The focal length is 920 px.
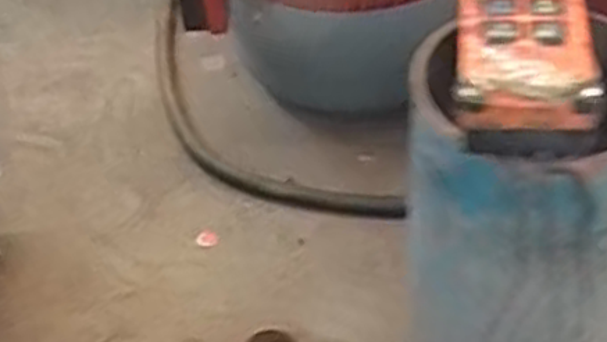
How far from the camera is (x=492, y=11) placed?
21.53 inches

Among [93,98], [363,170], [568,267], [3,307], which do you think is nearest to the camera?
[568,267]

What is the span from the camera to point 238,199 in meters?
1.12

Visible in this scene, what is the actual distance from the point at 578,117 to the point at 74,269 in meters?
0.69

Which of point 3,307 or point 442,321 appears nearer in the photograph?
point 442,321

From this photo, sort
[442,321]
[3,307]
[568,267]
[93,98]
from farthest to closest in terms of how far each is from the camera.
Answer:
[93,98] → [3,307] → [442,321] → [568,267]

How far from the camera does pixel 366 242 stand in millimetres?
1044

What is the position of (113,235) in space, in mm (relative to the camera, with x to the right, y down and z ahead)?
(-222, 76, 1079)

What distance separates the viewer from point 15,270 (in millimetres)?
1023

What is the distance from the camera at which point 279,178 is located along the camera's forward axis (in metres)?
1.13

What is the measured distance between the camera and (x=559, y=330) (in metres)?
0.58

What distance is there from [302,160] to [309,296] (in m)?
0.23

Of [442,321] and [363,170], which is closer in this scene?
[442,321]

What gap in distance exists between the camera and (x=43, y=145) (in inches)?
46.86

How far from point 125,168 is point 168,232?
0.387ft

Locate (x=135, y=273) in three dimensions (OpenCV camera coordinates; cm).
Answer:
(-18.8, 11.5, 103.3)

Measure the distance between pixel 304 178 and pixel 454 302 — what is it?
0.52m

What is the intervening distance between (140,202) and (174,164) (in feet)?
0.23

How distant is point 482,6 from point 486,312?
0.634ft

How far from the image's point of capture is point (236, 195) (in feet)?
3.68

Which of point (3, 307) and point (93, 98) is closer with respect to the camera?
point (3, 307)

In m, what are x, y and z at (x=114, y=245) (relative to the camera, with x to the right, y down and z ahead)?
(-0.217, 0.086, 1.065)

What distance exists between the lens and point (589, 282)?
569mm
